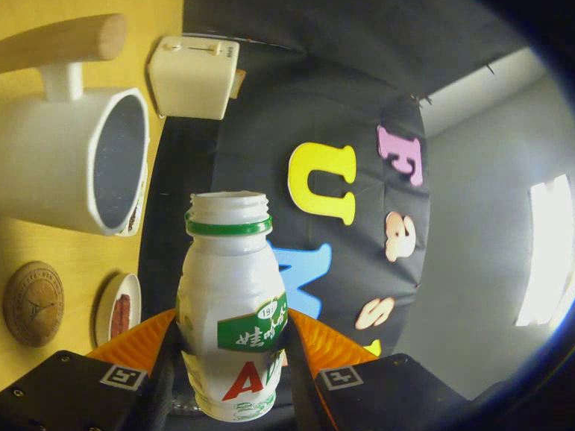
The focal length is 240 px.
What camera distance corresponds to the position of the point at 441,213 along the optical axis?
1387mm

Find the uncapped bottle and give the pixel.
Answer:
(231, 303)

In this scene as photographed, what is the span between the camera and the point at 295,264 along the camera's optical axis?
34.65 inches

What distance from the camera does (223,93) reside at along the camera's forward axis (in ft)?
1.65

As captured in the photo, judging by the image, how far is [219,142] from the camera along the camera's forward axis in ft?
2.70

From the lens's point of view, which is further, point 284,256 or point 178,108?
point 284,256

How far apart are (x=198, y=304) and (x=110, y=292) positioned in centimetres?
29.0

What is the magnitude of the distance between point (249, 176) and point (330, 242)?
0.43 m

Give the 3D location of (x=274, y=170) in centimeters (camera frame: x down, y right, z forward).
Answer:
(-19.1, -4.3, 89.3)

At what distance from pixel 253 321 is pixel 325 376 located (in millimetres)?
42

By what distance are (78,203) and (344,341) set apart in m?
0.13

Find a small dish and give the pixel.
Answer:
(119, 308)

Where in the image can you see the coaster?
[33, 303]

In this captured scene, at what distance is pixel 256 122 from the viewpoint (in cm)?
88.9

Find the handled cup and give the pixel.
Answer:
(52, 161)

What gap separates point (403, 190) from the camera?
1170 mm

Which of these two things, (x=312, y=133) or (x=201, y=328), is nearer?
(x=201, y=328)

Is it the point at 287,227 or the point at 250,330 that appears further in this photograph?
the point at 287,227

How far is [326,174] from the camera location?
981mm

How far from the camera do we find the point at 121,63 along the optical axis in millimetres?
235

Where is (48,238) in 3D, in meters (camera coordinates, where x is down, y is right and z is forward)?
(0.026, -0.218, 0.145)
